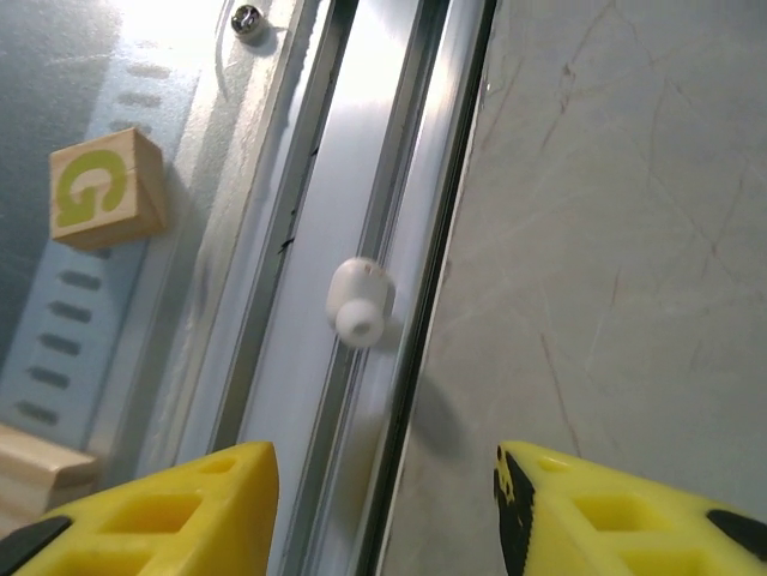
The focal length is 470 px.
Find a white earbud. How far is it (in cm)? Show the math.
Location: (361, 301)
Endpoints: (349, 345), (370, 260)
Size in the image = sqrt((370 - 349)**2 + (345 - 260)**2) = 88 px
Real size ~ 2.4 cm
Depth = focal length * real size / size in the image = 470 * 2.4 / 88 = 12.8 cm
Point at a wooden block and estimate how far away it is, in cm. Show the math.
Location: (102, 187)
Endpoints: (100, 139), (111, 244)
Size in the image = sqrt((111 - 100)**2 + (244 - 139)**2) = 106 px
Real size ~ 3.2 cm
Depth = focal length * real size / size in the image = 470 * 3.2 / 106 = 14.2 cm
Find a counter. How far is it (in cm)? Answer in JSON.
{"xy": [623, 240], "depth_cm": 12.0}
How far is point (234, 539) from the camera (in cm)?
7.0
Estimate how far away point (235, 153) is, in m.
0.150
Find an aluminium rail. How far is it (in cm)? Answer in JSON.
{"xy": [361, 144], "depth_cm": 14.2}
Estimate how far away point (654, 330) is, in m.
0.114
